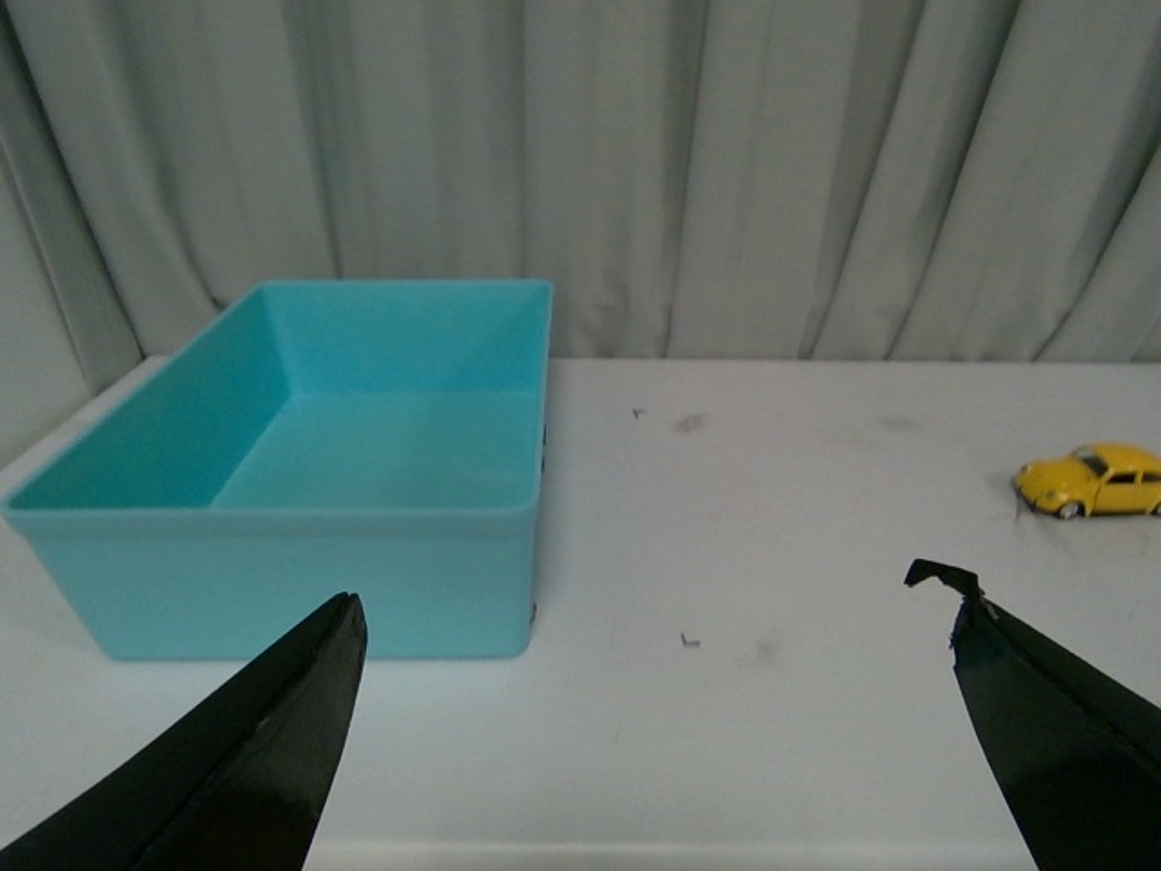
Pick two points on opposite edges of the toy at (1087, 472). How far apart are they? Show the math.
Physical size ~ 5.0 cm
Endpoints: (1086, 445), (1089, 514)
Size in the image = sqrt((1089 - 1086)**2 + (514 - 445)**2) = 69 px
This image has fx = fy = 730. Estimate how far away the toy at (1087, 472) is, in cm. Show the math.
Distance = focal length * physical size / size in the image = 730 * 5.0 / 69 = 52.9 cm
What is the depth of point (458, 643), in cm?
40.0
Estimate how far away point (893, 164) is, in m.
0.586
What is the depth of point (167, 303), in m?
0.646
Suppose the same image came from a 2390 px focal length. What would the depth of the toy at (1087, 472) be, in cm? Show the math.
Distance = focal length * physical size / size in the image = 2390 * 5.0 / 69 = 173.2 cm
